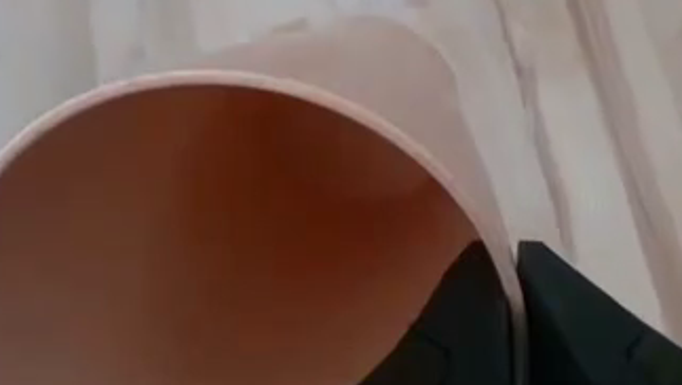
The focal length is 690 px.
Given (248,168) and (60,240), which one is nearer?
(60,240)

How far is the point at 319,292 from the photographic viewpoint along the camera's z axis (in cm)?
16.5

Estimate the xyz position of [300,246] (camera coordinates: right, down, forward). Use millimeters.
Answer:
(-9, 13, 174)

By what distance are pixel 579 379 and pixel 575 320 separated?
11mm

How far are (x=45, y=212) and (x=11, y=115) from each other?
22.03 inches

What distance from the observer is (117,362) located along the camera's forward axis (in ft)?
0.418

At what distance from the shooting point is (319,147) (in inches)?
7.16

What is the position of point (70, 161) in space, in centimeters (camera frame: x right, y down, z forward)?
(-4.1, -0.5, 11.3)

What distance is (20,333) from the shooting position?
113 millimetres

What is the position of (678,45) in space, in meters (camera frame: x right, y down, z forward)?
(0.223, -0.097, 0.421)

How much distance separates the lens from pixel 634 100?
16.79 inches

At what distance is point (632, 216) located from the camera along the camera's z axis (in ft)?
1.367

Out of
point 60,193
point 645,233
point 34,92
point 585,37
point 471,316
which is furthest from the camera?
point 34,92

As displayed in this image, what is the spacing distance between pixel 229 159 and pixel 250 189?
1.0 cm

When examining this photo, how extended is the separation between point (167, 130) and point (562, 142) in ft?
1.156

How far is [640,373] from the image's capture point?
0.062 m

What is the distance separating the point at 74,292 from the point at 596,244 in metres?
0.364

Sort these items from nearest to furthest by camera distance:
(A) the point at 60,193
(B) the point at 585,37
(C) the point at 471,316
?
(C) the point at 471,316
(A) the point at 60,193
(B) the point at 585,37

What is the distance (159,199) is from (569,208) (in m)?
0.343

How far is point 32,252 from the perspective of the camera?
0.115 meters

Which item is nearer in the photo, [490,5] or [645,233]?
[645,233]

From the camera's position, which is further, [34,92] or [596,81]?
[34,92]

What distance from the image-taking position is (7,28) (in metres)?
0.638
